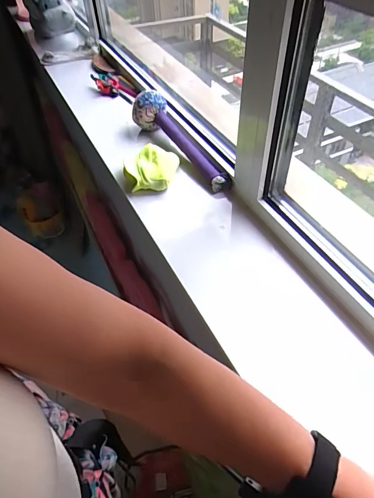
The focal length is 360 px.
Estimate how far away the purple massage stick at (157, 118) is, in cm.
74.7
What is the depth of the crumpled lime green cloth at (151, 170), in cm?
71.1
